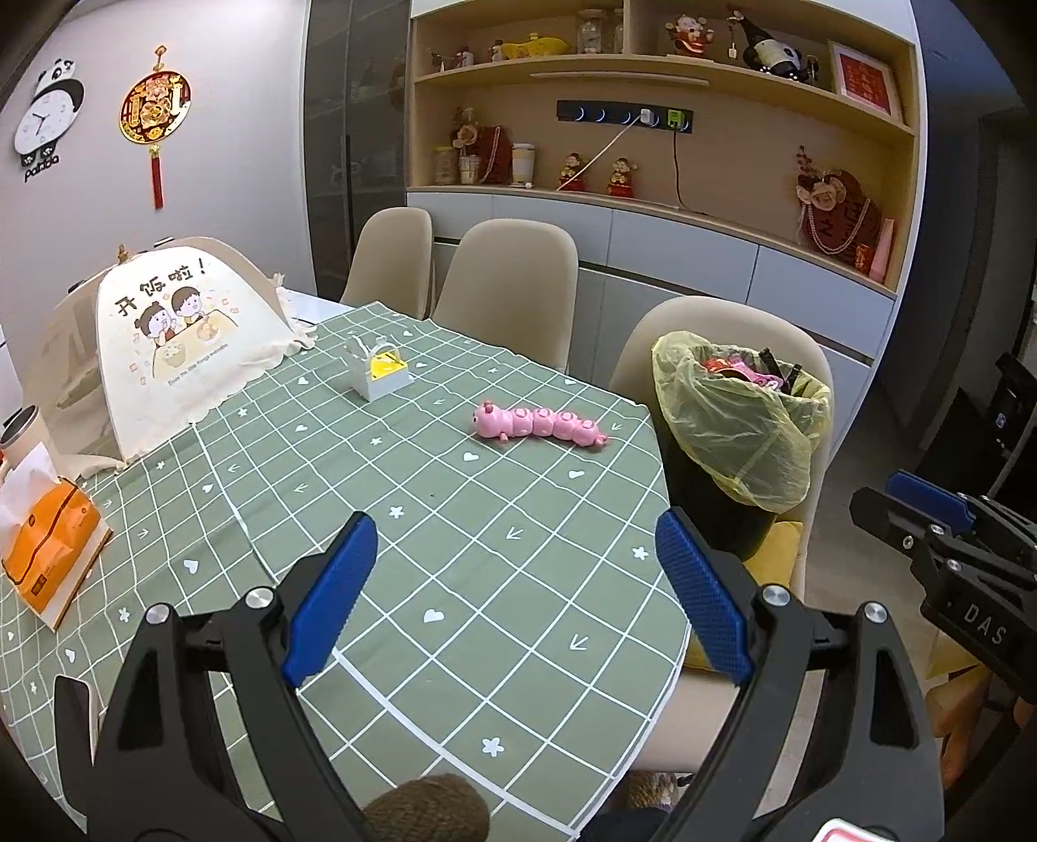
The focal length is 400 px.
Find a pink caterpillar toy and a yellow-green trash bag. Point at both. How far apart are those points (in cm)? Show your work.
Pink caterpillar toy: at (494, 422), depth ≈ 41.6 cm
Yellow-green trash bag: at (750, 436), depth ≈ 38.5 cm
Offset across the image ≈ 28.2 cm
Depth offset = 41.6 − 38.5 = 3.1 cm
Total distance = √(offset across the image² + depth offset²) = √(28.2² + 3.1²) = 28.4 cm
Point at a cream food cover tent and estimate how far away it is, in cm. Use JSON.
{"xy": [188, 334], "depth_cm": 43.8}
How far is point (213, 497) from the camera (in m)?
0.324
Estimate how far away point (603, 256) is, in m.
1.084
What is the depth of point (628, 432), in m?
0.447
